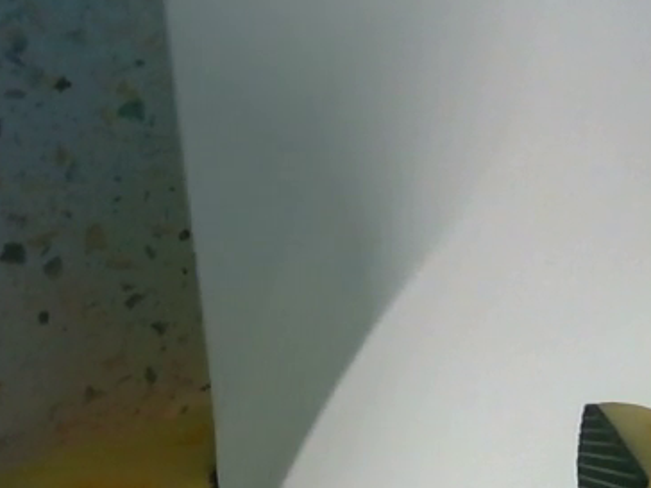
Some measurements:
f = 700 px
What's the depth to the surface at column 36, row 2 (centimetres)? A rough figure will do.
7 cm
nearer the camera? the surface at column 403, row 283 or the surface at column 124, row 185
The surface at column 124, row 185
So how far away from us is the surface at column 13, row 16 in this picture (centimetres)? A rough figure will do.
7 cm
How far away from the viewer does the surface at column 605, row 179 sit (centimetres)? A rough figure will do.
14 cm
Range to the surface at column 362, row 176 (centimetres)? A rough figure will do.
10 cm
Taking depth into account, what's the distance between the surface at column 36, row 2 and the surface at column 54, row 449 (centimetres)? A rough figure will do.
5 cm
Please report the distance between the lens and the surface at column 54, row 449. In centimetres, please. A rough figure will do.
9 cm
